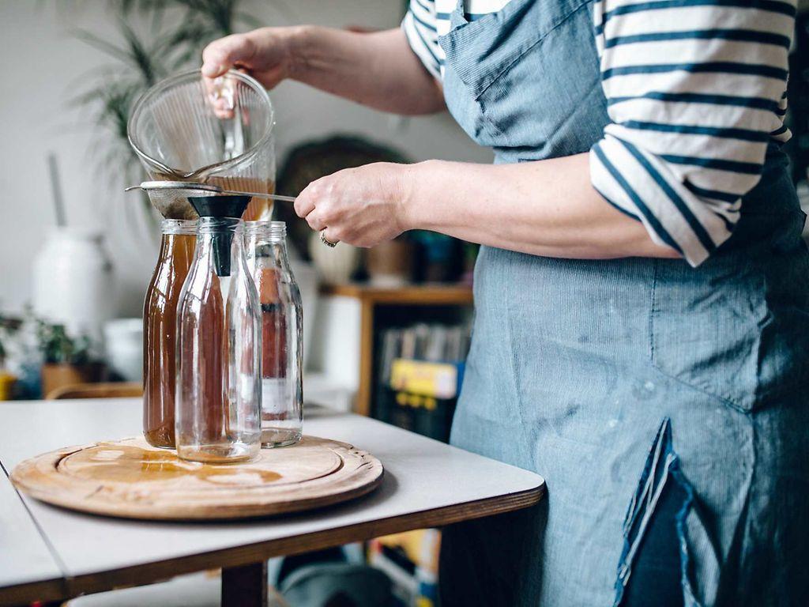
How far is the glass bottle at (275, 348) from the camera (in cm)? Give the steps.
Opposite edges: (269, 220), (286, 446)
True span ≈ 25.8 cm
Apparent span = sqrt((286 - 269)^2 + (446 - 220)^2) = 227 px
Focal length ≈ 770 px
Distance = focal length * true span / apparent span = 770 * 25.8 / 227 = 87.5 cm
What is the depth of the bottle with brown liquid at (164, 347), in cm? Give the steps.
Opposite edges: (174, 220), (151, 444)
True span ≈ 24.2 cm
Apparent span = sqrt((174 - 151)^2 + (444 - 220)^2) = 225 px
Distance = focal length * true span / apparent span = 770 * 24.2 / 225 = 82.8 cm
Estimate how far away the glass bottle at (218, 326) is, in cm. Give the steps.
Opposite edges: (218, 219), (218, 462)
True span ≈ 24.0 cm
Apparent span = 462 - 219 = 243 px
Distance = focal length * true span / apparent span = 770 * 24.0 / 243 = 76.0 cm
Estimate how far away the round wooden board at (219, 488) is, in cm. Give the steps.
Opposite edges: (11, 481), (382, 476)
True span ≈ 32.4 cm
Apparent span = sqrt((382 - 11)^2 + (481 - 476)^2) = 371 px
Distance = focal length * true span / apparent span = 770 * 32.4 / 371 = 67.2 cm
